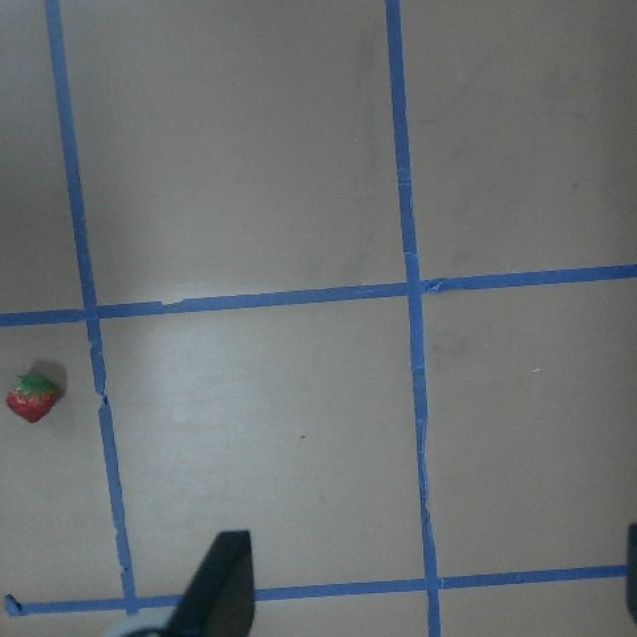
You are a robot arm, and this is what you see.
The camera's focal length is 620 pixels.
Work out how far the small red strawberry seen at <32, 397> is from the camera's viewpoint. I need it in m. 0.445 m.
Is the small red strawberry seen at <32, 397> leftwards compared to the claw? Yep.
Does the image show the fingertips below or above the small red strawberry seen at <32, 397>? Below.
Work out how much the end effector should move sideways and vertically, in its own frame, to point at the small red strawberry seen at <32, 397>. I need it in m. Left: 0.274 m and down: 0.028 m.
